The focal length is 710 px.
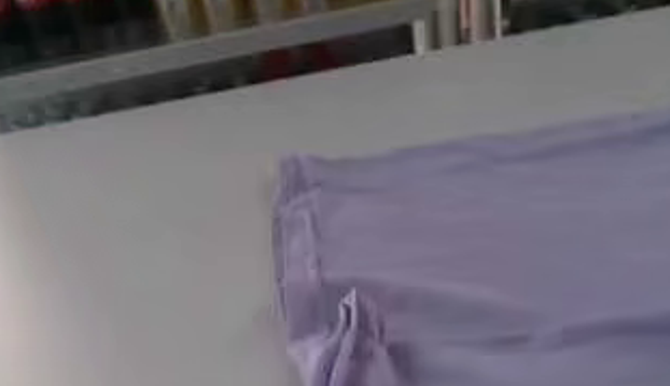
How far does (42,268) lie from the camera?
42.0 cm

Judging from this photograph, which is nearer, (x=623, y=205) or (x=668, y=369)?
(x=668, y=369)

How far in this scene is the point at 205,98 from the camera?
64.8 centimetres

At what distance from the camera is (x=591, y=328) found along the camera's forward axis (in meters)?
0.287

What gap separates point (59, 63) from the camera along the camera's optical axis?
3.727 feet

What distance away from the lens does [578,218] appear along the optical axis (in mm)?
382

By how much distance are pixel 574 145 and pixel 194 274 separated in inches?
9.54

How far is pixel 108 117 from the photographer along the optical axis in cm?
64.1

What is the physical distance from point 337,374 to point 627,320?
0.119 metres

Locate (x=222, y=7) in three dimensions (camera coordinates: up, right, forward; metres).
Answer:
(0.286, -0.178, 1.145)

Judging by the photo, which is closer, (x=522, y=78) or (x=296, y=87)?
(x=522, y=78)

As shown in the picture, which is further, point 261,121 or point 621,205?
point 261,121

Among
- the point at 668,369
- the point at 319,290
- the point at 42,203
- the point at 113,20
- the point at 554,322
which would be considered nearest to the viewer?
the point at 668,369

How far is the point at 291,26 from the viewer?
114.8 centimetres

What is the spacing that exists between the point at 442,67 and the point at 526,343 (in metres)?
0.366

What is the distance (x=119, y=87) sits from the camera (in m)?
1.397

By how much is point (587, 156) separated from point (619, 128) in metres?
0.031

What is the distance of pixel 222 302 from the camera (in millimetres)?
364

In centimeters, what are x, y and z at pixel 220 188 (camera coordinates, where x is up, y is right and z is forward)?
(0.2, -7.8, 48.4)

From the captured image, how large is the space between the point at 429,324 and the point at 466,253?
0.062 metres

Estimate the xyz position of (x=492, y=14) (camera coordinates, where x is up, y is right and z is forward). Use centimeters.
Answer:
(25.2, 22.3, 107.6)

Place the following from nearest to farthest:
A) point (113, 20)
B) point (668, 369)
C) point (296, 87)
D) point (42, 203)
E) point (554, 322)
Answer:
point (668, 369)
point (554, 322)
point (42, 203)
point (296, 87)
point (113, 20)

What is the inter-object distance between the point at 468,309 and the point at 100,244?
0.787ft
